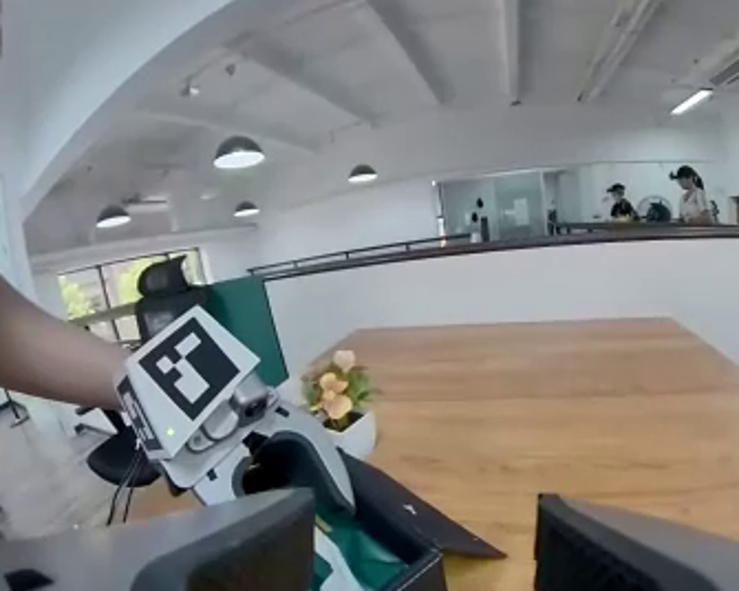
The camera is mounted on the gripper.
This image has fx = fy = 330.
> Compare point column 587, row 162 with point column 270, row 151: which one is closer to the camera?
Point column 587, row 162 is the nearer one.
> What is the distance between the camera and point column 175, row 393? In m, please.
Point column 175, row 393 sits about 0.20 meters away.
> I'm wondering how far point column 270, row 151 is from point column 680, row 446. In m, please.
Around 7.44 meters.
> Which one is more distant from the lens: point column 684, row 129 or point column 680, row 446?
Farther: point column 684, row 129
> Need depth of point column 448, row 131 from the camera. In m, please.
I'd estimate 5.99 meters.
